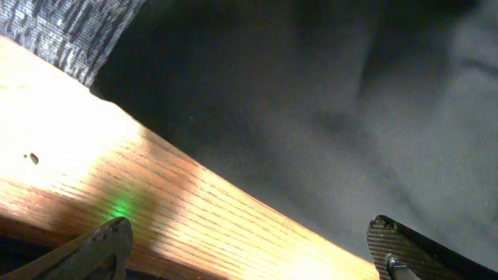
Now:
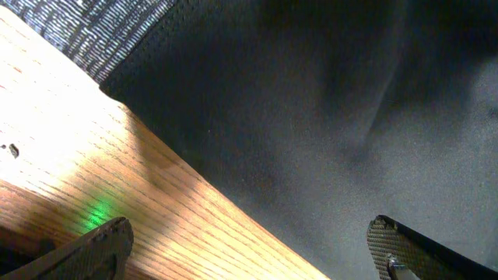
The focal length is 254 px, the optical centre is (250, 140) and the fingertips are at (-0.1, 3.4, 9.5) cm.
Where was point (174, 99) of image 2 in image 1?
[157, 93]
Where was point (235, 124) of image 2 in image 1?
[216, 108]
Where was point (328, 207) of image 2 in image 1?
[321, 177]
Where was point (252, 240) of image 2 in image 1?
[257, 217]
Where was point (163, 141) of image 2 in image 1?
[155, 132]
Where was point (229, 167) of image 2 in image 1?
[219, 149]
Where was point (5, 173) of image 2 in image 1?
[29, 179]
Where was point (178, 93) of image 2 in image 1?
[159, 87]
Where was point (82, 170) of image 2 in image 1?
[92, 169]
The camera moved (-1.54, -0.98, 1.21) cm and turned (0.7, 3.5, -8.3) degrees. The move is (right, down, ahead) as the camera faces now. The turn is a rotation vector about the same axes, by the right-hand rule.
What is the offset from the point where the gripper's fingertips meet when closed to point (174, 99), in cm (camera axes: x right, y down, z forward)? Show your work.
In image 1: (157, 93)
Lens distortion: small
Without the rotation = (157, 93) rotated by (-0.7, -3.5, 8.3) degrees = (147, 81)
Parallax in x = 147 - 174 = -27 px
Pixels from centre = 147 - 250 = -103 px
Depth = (focal length × move right - pixels from centre × move ahead) / parallax = (254 × (-1.54) - (-103) × 1.21) / (-27) = (-391.16 - (-124.63)) / (-27) = -266.53 / (-27) = 9.9 cm
Right of the camera = (x - centre x) × depth / focal length = (174 - 250) × 9.9 / 254 = -3.0 cm
Down from the camera = (y - centre y) × depth / focal length = (99 - 140) × 9.9 / 254 = -1.6 cm
From the fingertips = (right, down, depth) - fingertips = (-3.0, -1.6, 9.9) - (-0.1, 3.4, 9.5) = (-2.9, -5.0, 0.4) cm
If I closed now, would that point be between the fingertips? no
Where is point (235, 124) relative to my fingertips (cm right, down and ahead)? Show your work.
In image 1: (216, 108)
Lens distortion: small
Without the rotation = (216, 108) rotated by (-0.7, -3.5, 8.3) degrees = (205, 105)
Parallax in x = 205 - 235 = -30 px
Pixels from centre = 205 - 250 = -45 px
Depth = (focal length × move right - pixels from centre × move ahead) / parallax = (254 × (-1.54) - (-45) × 1.21) / (-30) = (-391.16 - (-54.45)) / (-30) = -336.71 / (-30) = 11.2 cm
Right of the camera = (x - centre x) × depth / focal length = (235 - 250) × 11.2 / 254 = -0.7 cm
Down from the camera = (y - centre y) × depth / focal length = (124 - 140) × 11.2 / 254 = -0.7 cm
From the fingertips = (right, down, depth) - fingertips = (-0.7, -0.7, 11.2) - (-0.1, 3.4, 9.5) = (-0.6, -4.1, 1.7) cm
If I closed now, would that point be between the fingertips? no
